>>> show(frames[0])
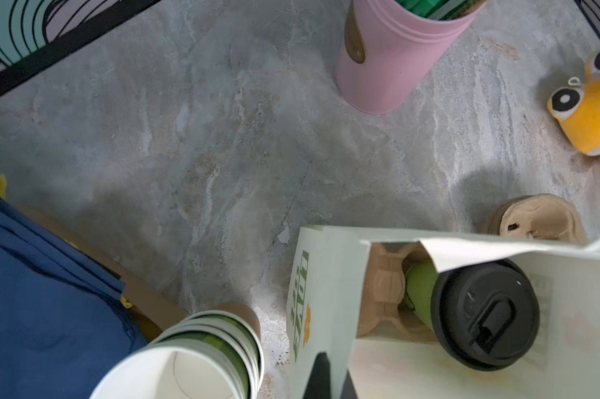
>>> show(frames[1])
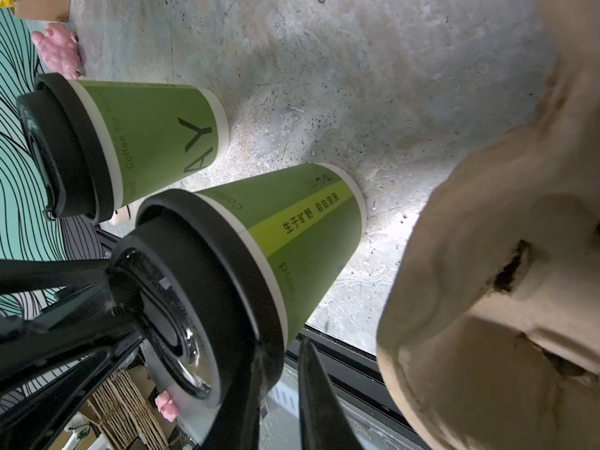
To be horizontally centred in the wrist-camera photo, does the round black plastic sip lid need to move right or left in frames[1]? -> Right.
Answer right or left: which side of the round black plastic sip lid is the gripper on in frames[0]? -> Left.
